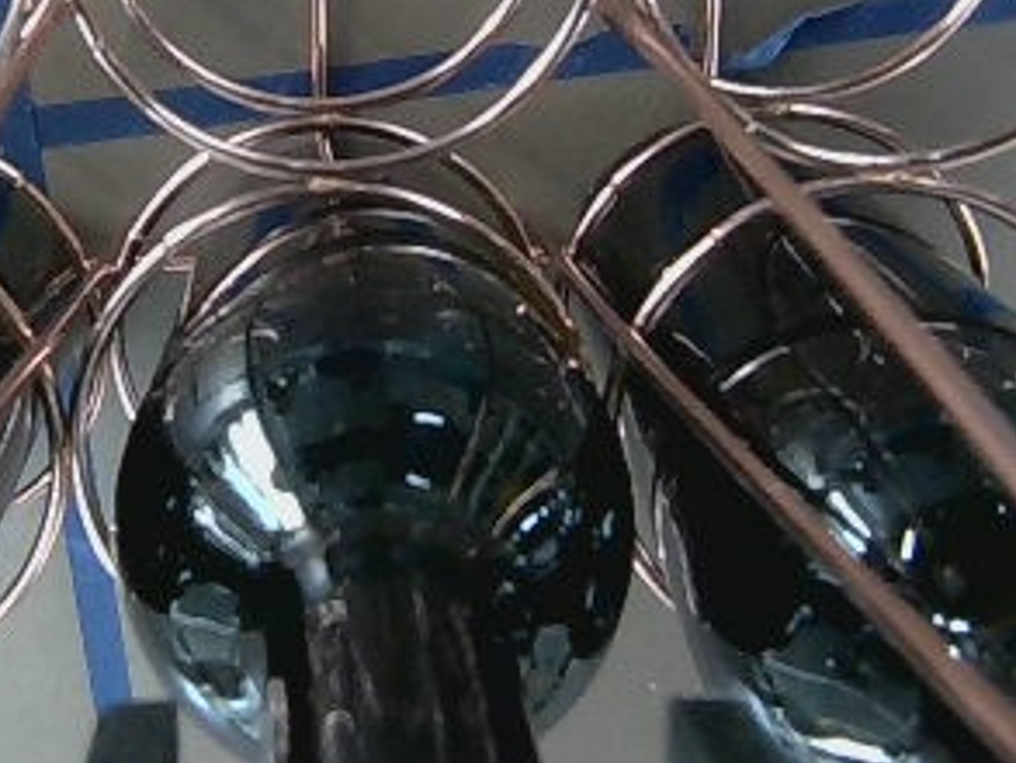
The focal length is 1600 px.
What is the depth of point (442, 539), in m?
0.200
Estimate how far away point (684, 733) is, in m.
0.152
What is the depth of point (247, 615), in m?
0.209
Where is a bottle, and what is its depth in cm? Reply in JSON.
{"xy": [376, 508], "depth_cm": 20.4}
